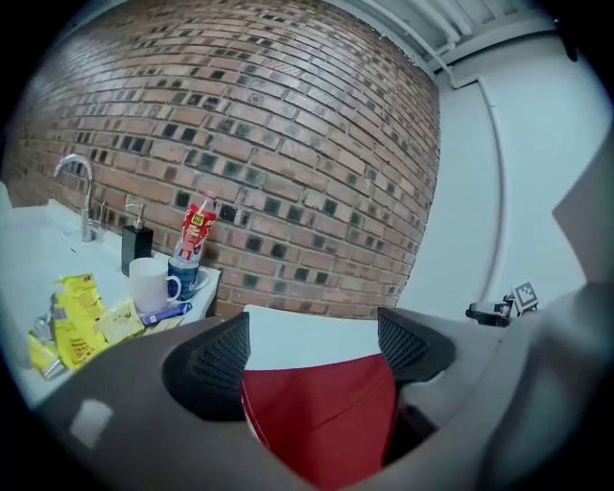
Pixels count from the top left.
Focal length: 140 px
Seen from the camera, which is farther off, the spot at pixel x=345, y=268 or the spot at pixel x=429, y=195? -> the spot at pixel x=429, y=195
Between the spot at pixel x=375, y=135 and the spot at pixel x=202, y=188, how far is it? -> about 0.633 m
What distance is there between the spot at pixel x=408, y=140 and the spot at pixel x=345, y=268? -> about 0.674 m
How far back from the spot at pixel x=299, y=362 is the spot at pixel x=239, y=284 along the optical axis? -> about 0.148 m
Estimate how far from the lens the spot at pixel x=375, y=135 is. -> about 0.466 m
Work out which of the spot at pixel x=408, y=140 and the spot at pixel x=202, y=188 is closer to the camera. -> the spot at pixel x=202, y=188
